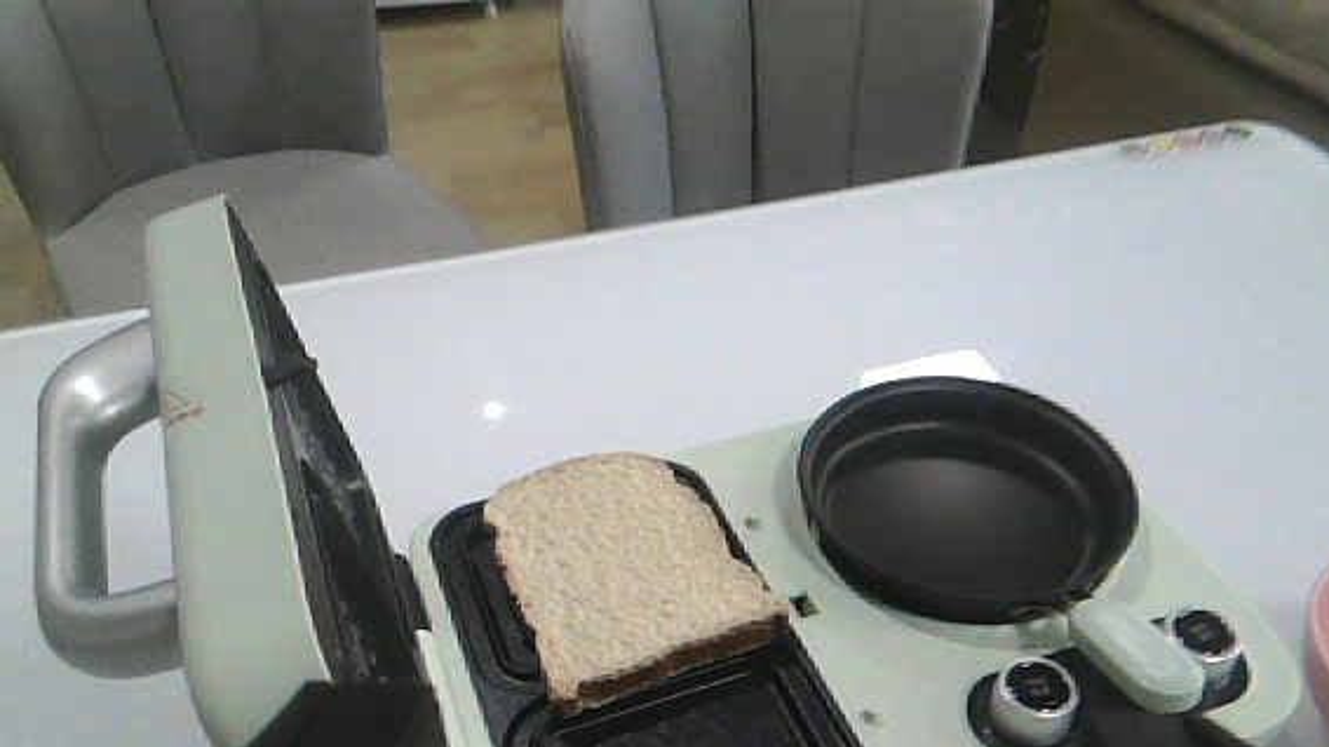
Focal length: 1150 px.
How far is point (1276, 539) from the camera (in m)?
0.657
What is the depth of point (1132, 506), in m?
0.555
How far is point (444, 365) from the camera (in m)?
0.739
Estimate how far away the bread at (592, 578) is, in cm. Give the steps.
Physical size: about 9.8 cm
Edge pixels: (519, 606), (721, 530)
Apparent size = sqrt((721 - 519)^2 + (606 - 530)^2) = 216 px
Depth = focal length * physical size / apparent size = 1150 * 9.8 / 216 = 52.2 cm
